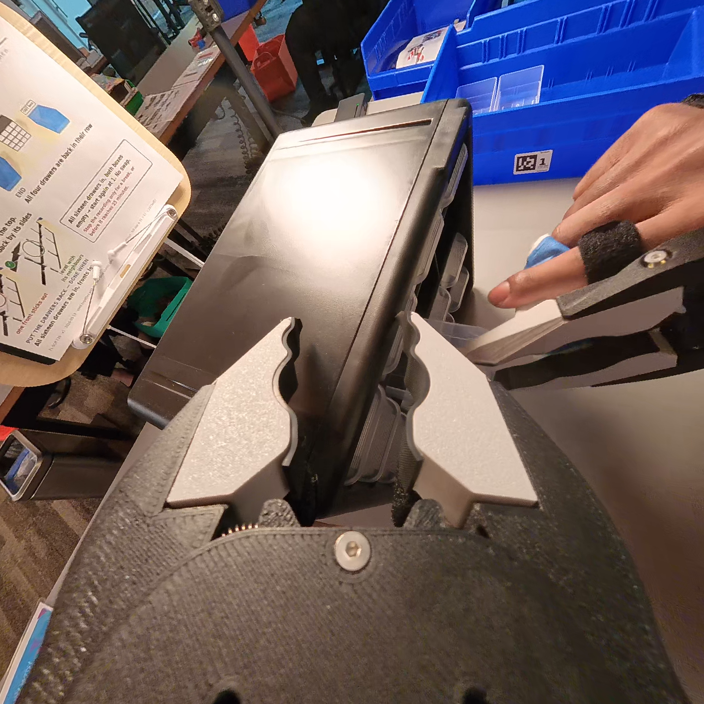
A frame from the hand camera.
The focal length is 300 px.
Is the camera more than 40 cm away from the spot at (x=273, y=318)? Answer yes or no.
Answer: no
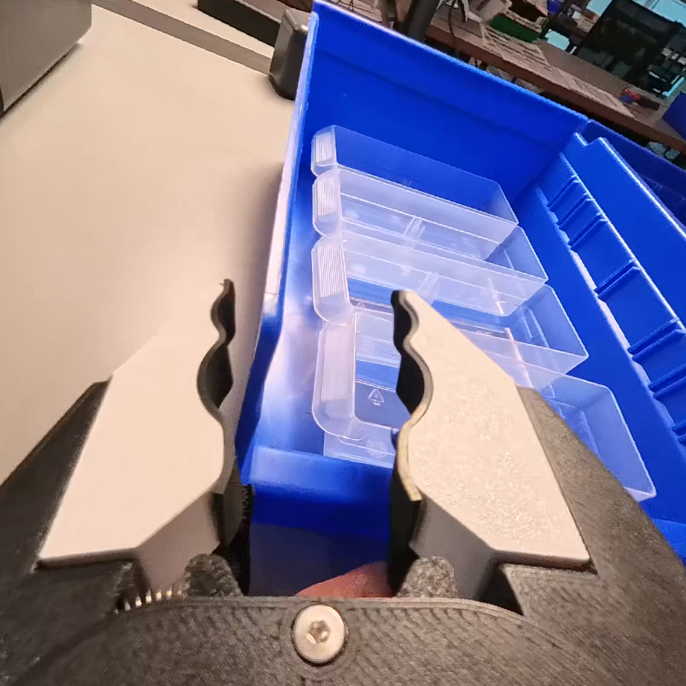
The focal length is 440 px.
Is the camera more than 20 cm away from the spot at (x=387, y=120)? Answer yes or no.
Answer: yes
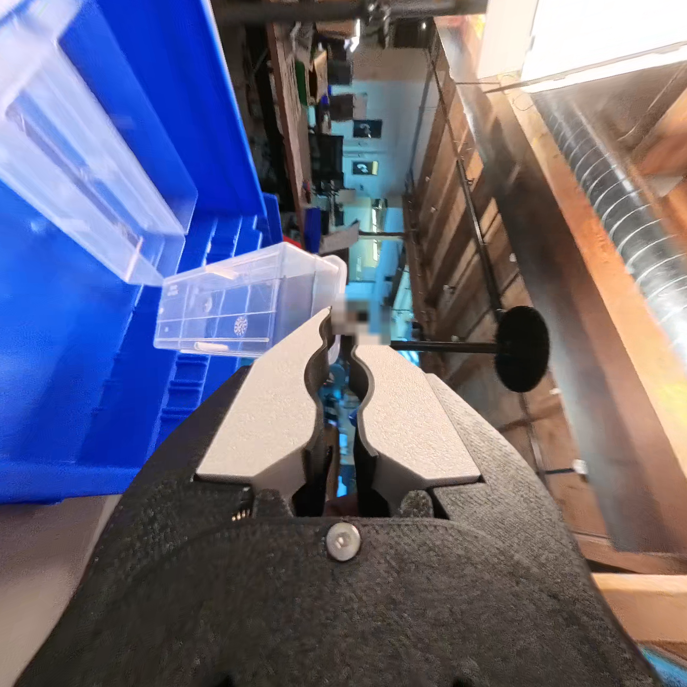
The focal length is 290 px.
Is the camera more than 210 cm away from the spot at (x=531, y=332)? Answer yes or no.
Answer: no
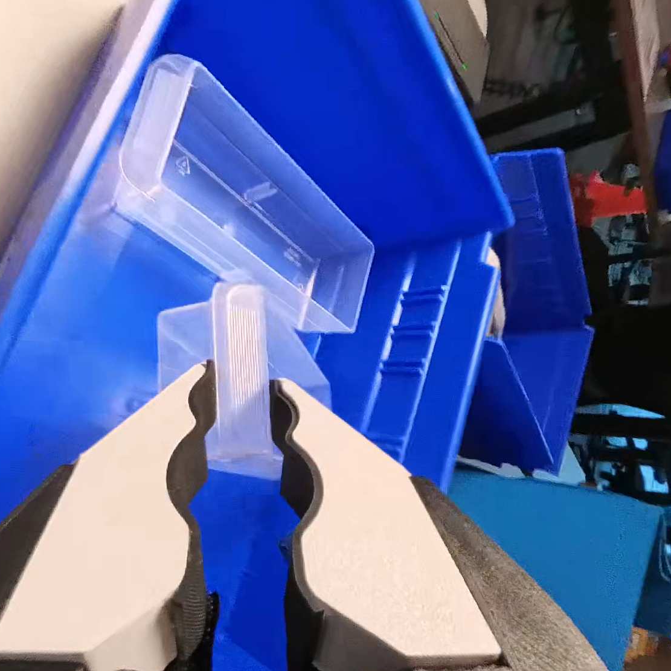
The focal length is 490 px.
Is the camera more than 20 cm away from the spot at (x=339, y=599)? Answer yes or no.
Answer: no
